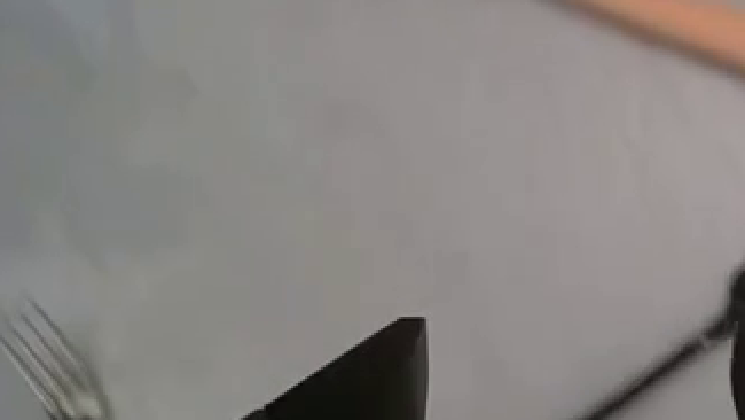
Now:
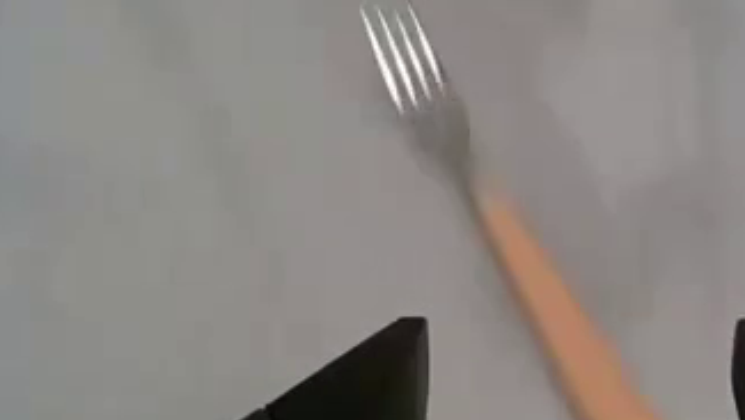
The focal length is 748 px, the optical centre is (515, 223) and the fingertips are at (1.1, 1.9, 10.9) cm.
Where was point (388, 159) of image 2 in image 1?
[447, 11]
